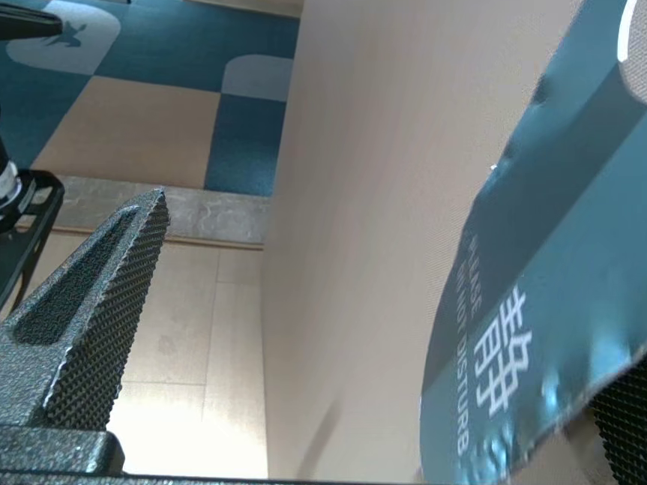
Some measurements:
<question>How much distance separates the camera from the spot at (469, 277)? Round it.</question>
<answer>0.16 m.</answer>
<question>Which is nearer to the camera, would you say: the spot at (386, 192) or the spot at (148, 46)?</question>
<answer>The spot at (386, 192).</answer>
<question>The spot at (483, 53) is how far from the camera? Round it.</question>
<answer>0.24 m.</answer>
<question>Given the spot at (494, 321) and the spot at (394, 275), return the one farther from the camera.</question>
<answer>The spot at (394, 275).</answer>
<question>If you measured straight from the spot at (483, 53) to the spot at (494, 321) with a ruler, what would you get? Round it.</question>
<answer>0.15 m.</answer>
